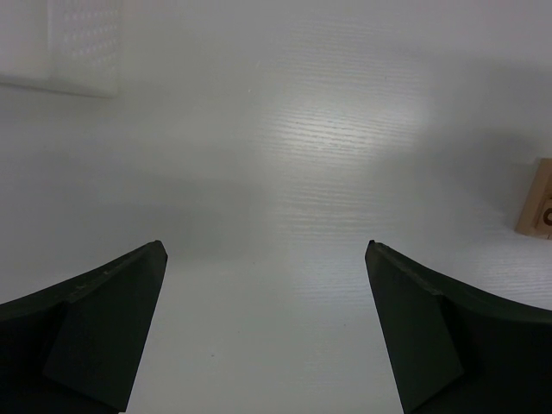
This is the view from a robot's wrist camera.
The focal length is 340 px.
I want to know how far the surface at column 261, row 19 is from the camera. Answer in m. 0.252 meters
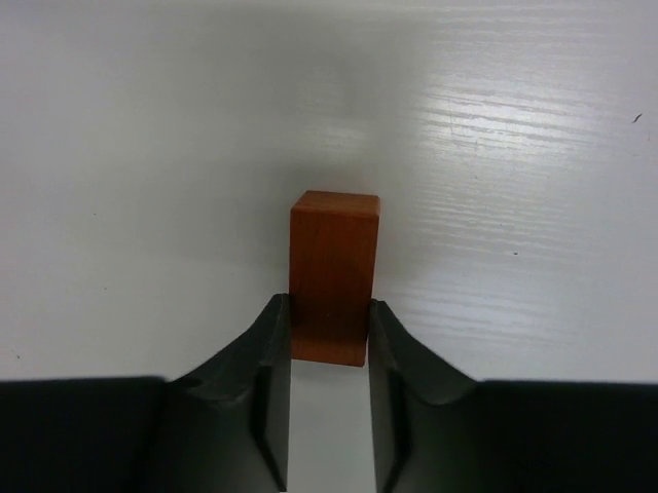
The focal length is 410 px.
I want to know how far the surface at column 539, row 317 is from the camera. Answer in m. 0.169 meters
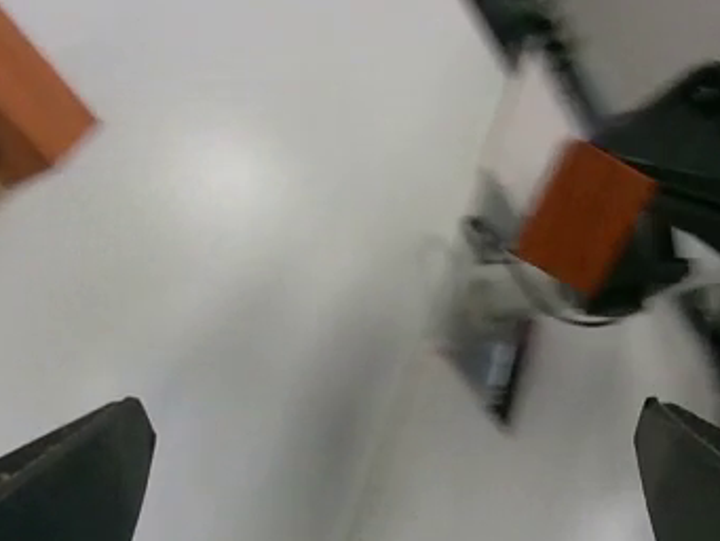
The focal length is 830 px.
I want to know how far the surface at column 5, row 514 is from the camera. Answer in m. 0.102 meters
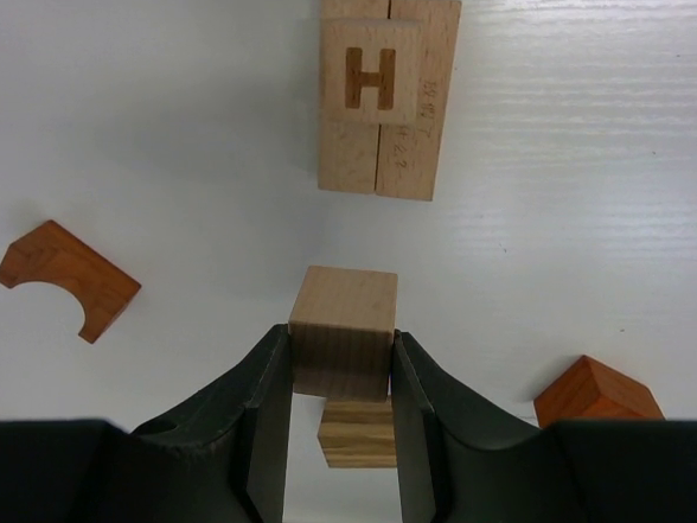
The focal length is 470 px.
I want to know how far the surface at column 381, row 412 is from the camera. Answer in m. 0.268 meters
